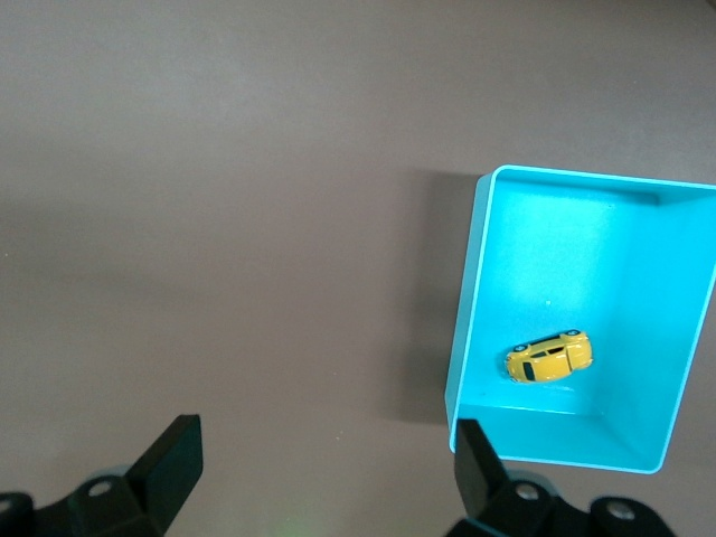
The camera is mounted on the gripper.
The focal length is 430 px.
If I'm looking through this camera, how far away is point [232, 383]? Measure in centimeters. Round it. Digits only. 59
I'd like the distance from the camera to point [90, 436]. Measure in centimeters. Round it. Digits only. 61
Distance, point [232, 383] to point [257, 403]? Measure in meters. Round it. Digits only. 0.04
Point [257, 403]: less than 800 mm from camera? Yes
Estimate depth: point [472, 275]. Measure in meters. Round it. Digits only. 0.46
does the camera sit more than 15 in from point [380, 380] Yes
